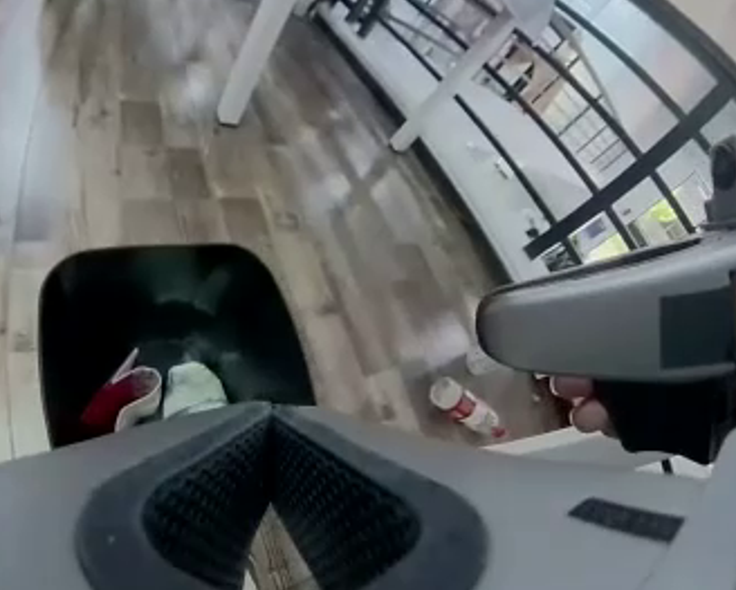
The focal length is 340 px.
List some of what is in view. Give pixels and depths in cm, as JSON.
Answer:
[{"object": "black plastic trash bin", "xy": [75, 344], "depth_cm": 25.9}]

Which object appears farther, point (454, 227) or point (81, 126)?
point (454, 227)

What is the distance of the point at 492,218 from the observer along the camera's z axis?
1.25m

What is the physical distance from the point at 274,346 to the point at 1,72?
3.037ft

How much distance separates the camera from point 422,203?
3.852ft

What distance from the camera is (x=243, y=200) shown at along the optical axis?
27.23 inches

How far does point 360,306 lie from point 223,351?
392mm

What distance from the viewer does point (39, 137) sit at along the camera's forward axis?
42.2 centimetres

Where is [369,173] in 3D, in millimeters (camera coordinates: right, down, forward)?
(15, -383, 1054)

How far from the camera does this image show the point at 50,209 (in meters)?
0.41

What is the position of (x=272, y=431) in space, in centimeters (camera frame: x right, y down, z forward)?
(-2.8, 4.4, 10.2)

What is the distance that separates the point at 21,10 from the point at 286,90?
949 millimetres

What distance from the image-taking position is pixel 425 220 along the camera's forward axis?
112.5 centimetres

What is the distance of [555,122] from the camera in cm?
410.6

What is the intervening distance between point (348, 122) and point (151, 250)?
1073mm

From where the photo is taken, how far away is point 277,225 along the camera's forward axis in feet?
2.37

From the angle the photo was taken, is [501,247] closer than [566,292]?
No

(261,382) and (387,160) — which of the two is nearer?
(261,382)
